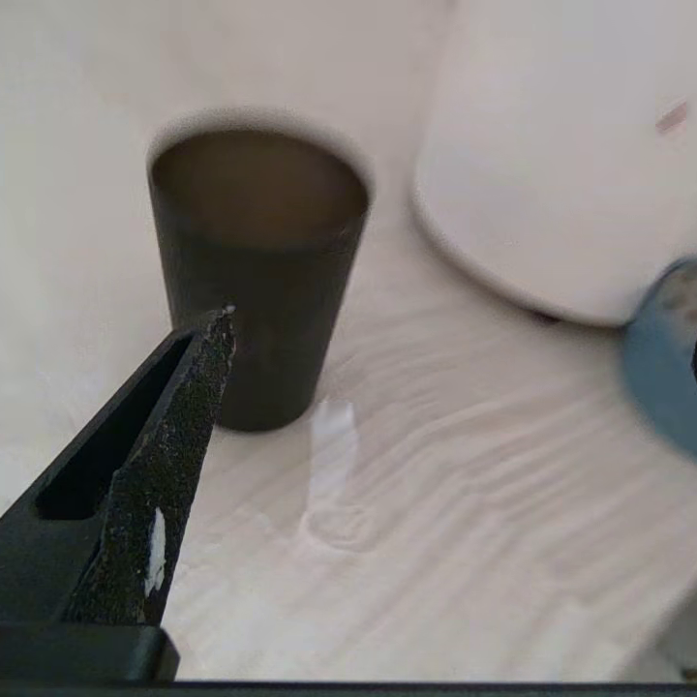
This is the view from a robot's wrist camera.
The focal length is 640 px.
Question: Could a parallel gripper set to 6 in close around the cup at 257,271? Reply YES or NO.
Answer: YES.

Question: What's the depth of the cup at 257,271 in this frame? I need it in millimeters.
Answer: The camera is 212 mm from the cup at 257,271.

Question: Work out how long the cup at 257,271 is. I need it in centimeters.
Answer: It measures roughly 13 cm.

